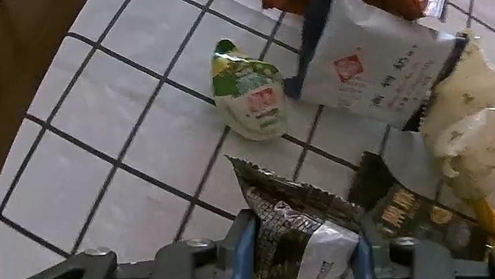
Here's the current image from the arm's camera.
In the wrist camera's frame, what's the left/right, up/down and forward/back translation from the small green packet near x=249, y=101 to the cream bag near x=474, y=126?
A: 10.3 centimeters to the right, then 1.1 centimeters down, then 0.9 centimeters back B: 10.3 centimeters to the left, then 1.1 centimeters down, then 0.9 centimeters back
A: 10.3 centimeters to the right, then 1.1 centimeters down, then 0.9 centimeters back
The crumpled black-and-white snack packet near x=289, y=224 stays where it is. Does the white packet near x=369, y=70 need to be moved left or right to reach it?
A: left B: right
A: left
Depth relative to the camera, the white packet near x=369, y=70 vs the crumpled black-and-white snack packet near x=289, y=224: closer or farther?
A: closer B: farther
B: farther
